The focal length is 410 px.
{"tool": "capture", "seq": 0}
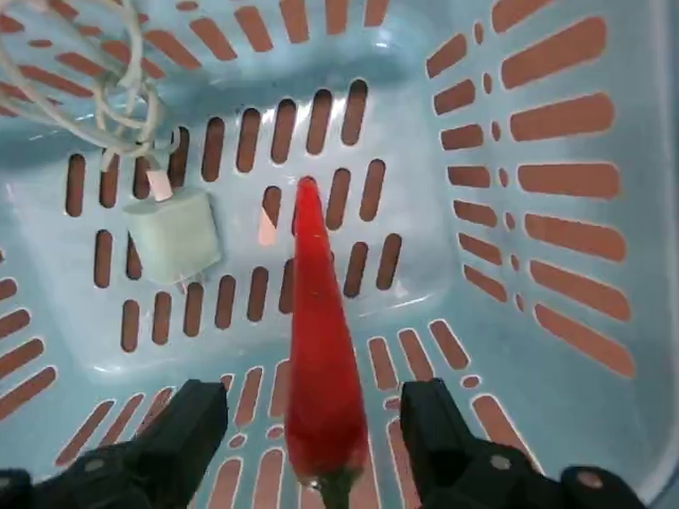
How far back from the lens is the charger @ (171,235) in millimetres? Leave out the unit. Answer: 226
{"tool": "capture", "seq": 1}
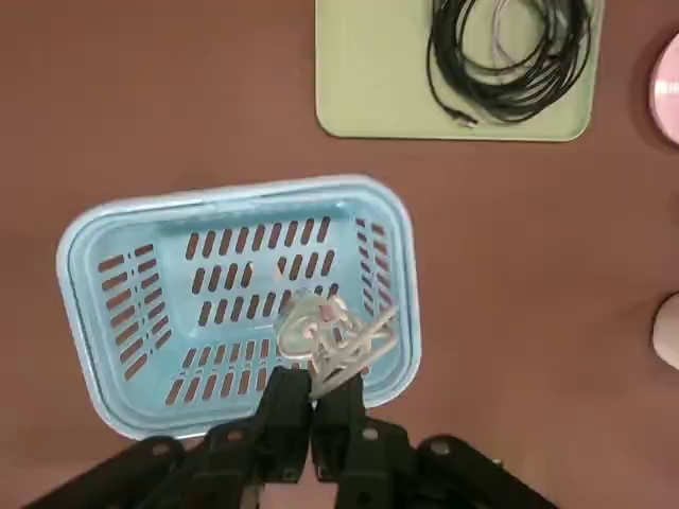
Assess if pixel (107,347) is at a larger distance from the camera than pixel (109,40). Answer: No.
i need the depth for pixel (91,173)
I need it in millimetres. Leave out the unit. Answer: 510
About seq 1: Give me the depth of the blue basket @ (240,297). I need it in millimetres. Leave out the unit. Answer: 565
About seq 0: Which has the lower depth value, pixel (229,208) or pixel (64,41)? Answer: pixel (64,41)
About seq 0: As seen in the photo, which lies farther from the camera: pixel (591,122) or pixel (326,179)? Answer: pixel (326,179)
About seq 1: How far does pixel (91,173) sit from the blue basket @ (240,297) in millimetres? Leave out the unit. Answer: 243
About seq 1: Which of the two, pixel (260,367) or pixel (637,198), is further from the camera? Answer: pixel (637,198)
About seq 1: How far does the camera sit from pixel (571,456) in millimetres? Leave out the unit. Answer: 686
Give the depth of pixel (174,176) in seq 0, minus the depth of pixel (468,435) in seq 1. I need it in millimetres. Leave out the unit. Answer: -402
